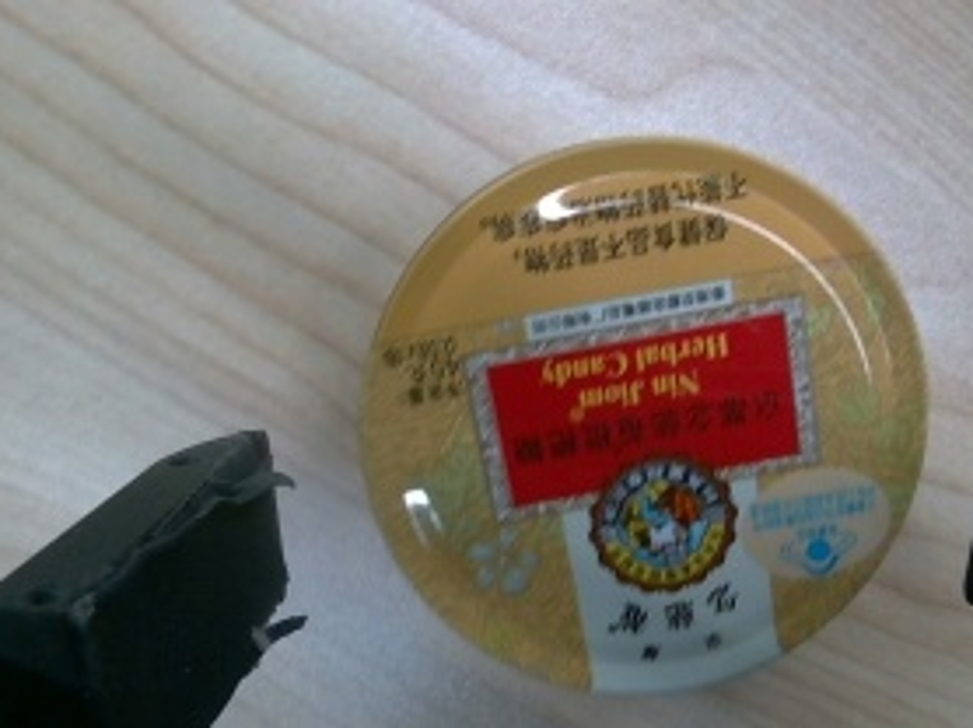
required jaw opening for the round candy tin	3 in
